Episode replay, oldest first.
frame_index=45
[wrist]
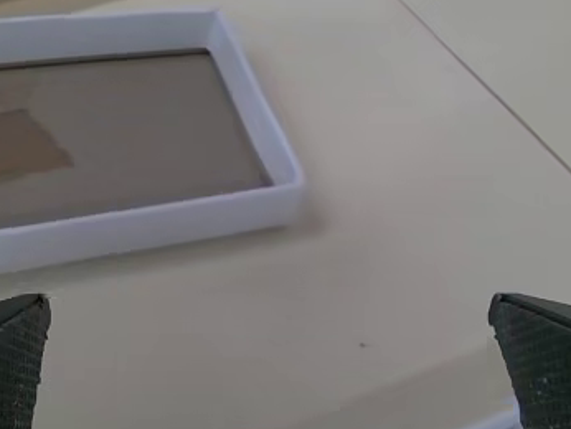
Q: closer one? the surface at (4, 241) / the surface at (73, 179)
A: The surface at (4, 241).
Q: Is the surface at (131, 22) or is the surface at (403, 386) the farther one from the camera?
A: The surface at (131, 22).
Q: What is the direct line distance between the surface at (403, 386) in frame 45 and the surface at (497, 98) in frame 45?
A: 16.0 cm.
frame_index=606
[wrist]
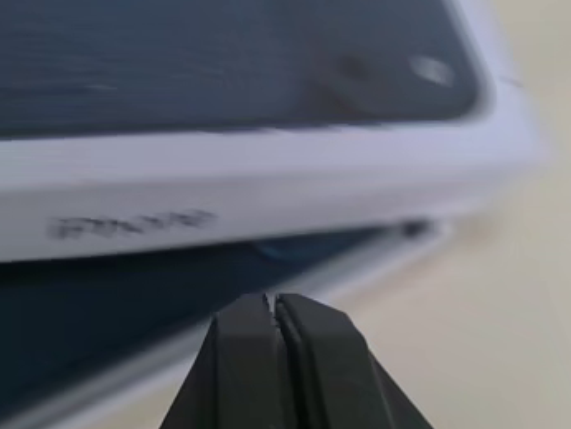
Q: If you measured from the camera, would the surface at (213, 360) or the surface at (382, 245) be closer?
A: The surface at (213, 360).
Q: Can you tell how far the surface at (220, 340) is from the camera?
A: 7.4 cm.
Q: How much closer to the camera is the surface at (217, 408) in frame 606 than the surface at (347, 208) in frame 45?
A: 16.9 cm.
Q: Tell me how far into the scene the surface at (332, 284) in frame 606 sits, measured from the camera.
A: 15.5 cm.
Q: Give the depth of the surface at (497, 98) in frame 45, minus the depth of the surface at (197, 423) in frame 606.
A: 23.7 cm.
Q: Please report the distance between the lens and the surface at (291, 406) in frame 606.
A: 7.1 cm.
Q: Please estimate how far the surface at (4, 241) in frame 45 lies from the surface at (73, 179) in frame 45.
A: 4.1 cm.
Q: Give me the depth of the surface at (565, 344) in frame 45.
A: 8.5 cm.
